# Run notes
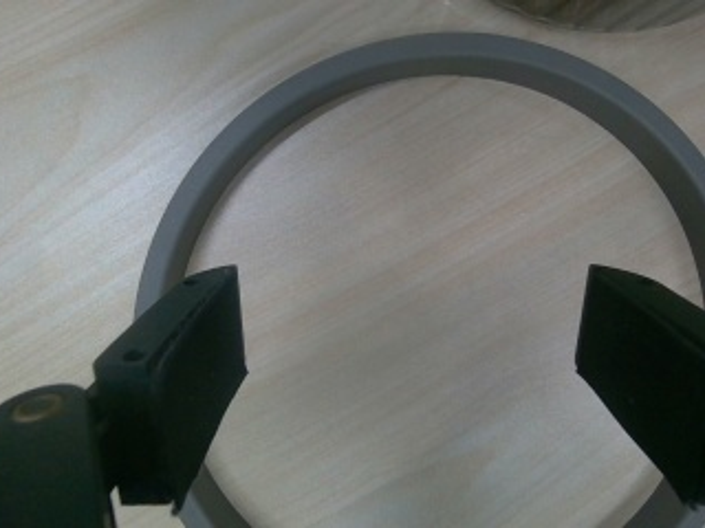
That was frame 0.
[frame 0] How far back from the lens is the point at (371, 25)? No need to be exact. The z-distance from the camera to the point at (371, 25) is 16 cm.
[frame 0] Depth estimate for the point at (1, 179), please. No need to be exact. The camera sees the point at (1, 179) at a depth of 16 cm.
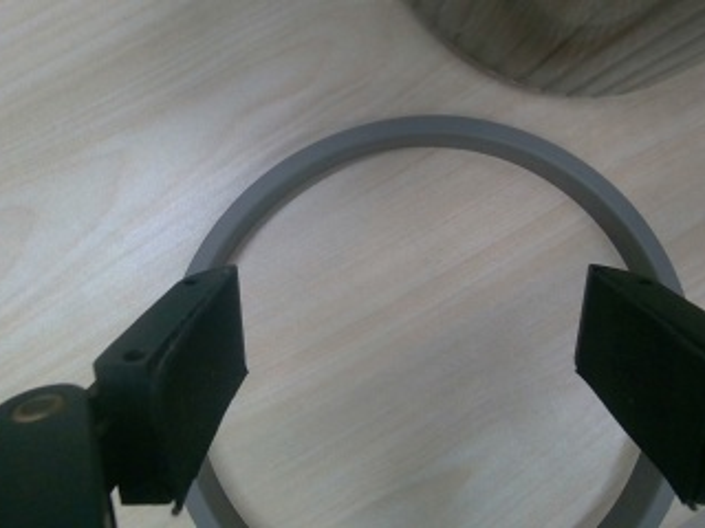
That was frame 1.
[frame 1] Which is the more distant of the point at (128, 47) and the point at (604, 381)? Of the pair the point at (128, 47) and the point at (604, 381), the one farther out is the point at (128, 47).
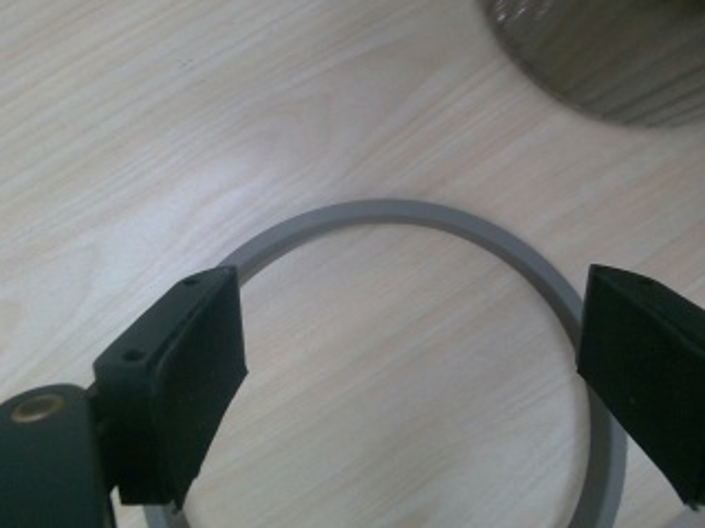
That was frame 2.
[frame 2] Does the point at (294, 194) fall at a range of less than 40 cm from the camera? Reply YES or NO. YES
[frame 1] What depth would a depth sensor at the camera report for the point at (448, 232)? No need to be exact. The distance between the camera and the point at (448, 232) comes out to 20 cm.
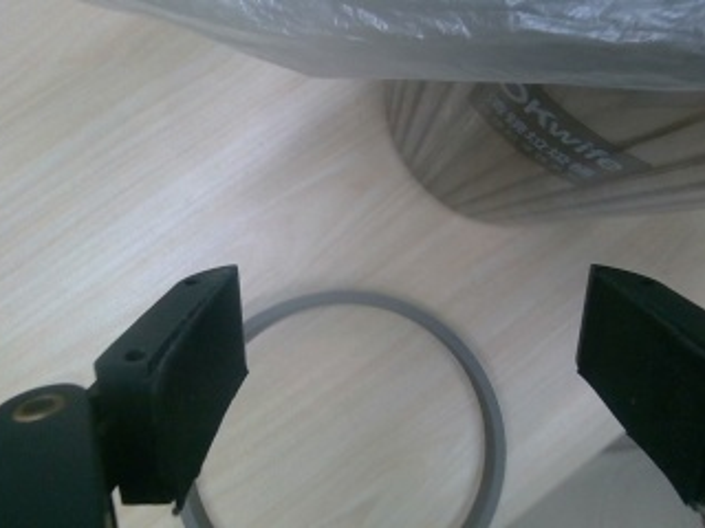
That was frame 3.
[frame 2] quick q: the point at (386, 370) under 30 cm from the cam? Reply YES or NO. YES
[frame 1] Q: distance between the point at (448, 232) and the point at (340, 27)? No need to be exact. The actual distance between the point at (448, 232) and the point at (340, 27) is close to 10 cm.
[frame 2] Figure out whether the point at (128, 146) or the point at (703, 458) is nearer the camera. In the comparison between the point at (703, 458) and the point at (128, 146), the closer to the camera is the point at (703, 458).
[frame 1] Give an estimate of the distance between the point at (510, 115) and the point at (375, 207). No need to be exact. The direct distance between the point at (510, 115) and the point at (375, 207) works out to 7 cm.
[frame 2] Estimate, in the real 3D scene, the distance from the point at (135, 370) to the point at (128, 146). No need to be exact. The distance of the point at (135, 370) from the point at (128, 146) is about 18 cm.
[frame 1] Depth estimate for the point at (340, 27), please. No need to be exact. The camera depth at the point at (340, 27) is 20 cm.
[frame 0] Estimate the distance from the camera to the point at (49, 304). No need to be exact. The estimated depth of the point at (49, 304) from the camera is 16 cm.
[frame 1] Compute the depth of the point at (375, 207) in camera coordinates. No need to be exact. In camera coordinates, the point at (375, 207) has a depth of 20 cm.
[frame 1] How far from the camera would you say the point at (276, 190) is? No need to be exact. Looking through the camera, the point at (276, 190) is about 19 cm away.
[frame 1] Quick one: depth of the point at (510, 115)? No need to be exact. From the lens, the point at (510, 115) is about 20 cm away.
